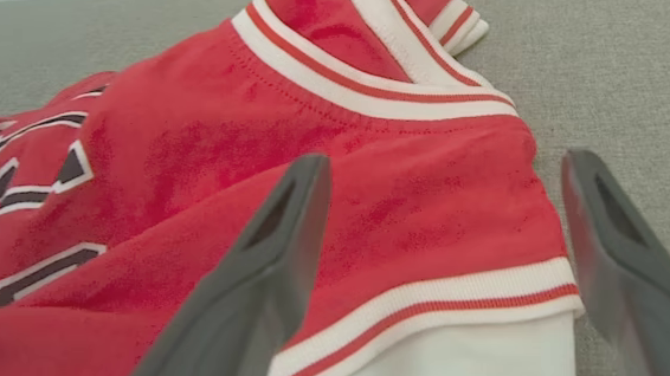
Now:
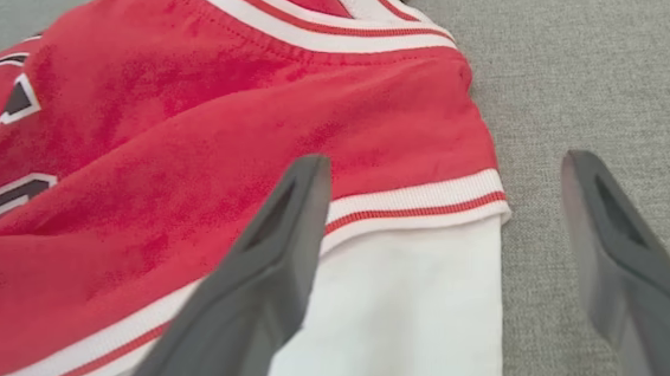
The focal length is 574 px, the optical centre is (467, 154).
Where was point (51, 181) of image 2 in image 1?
[101, 250]
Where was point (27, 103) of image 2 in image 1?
[81, 171]
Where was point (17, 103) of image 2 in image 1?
[70, 171]
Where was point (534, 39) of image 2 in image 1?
[597, 105]
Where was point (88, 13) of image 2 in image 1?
[145, 74]
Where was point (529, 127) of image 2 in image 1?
hidden
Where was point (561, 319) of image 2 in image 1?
out of view
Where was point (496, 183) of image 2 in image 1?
[567, 274]
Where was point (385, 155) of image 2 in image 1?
[446, 236]
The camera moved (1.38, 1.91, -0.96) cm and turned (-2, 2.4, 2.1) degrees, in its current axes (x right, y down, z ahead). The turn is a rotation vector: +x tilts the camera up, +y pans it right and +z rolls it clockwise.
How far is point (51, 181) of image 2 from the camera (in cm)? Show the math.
Same point in image 1: (101, 250)
Lens distortion: too large to triangulate
Estimated depth ≈ 17.8 cm
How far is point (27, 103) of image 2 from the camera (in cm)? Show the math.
Same point in image 1: (81, 171)
Lens distortion: too large to triangulate
Estimated depth ≈ 17.4 cm
